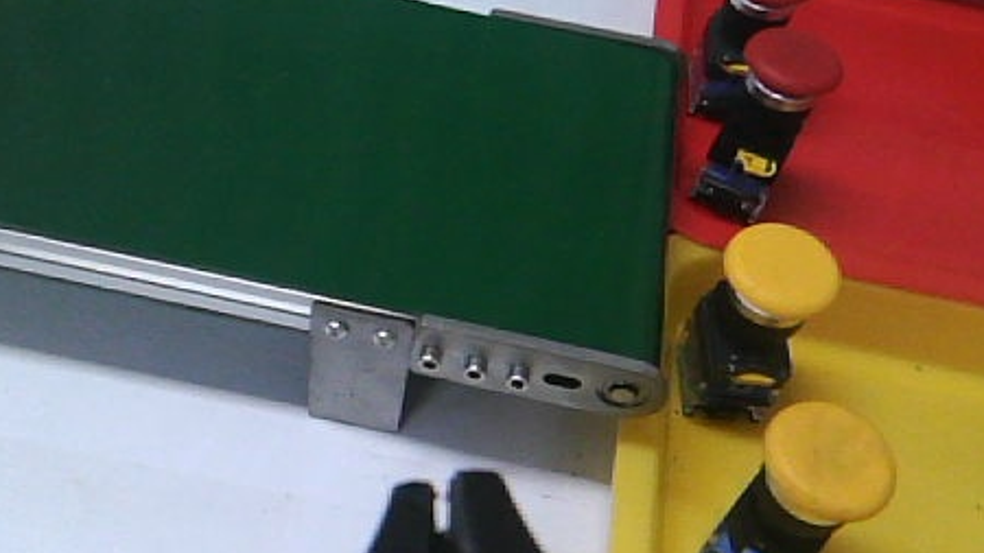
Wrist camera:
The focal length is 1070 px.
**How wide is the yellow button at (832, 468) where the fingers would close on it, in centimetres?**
3.7 centimetres

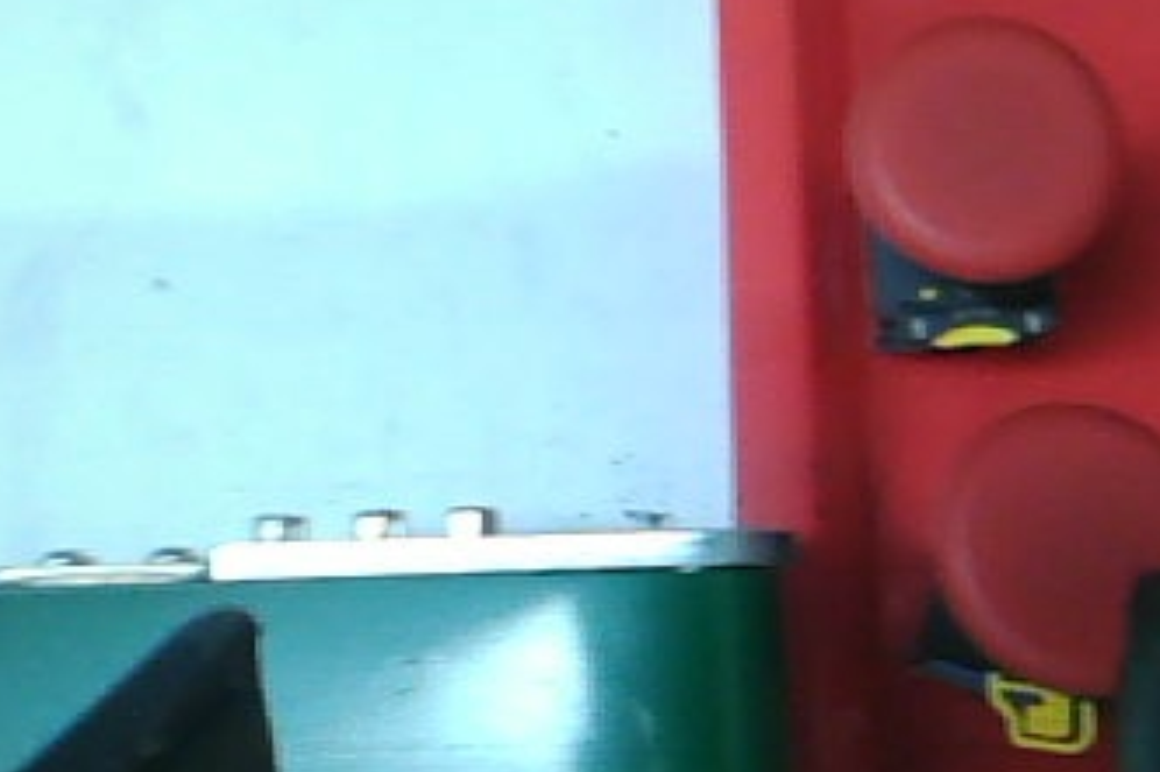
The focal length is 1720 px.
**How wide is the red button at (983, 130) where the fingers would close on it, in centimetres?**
3.7 centimetres

